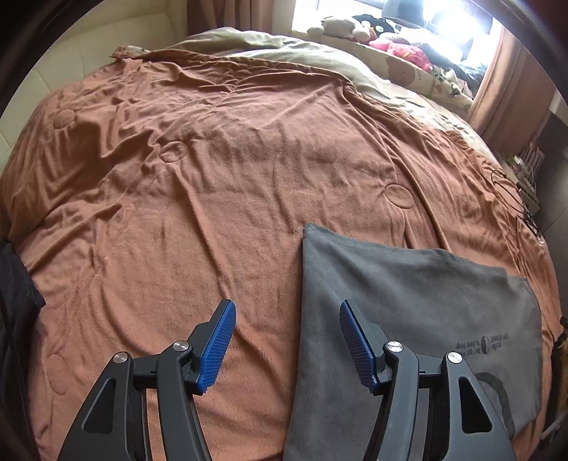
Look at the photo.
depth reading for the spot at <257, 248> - 10.7 inches.
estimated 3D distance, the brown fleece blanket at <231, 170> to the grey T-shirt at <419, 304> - 13.5 inches.
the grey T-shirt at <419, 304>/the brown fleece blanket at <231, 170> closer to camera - The grey T-shirt.
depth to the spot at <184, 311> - 8.5 inches.
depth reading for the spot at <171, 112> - 15.4 inches.
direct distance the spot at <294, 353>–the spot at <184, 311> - 5.0 inches.
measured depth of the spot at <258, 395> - 7.0 inches.
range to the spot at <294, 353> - 8.2 inches.
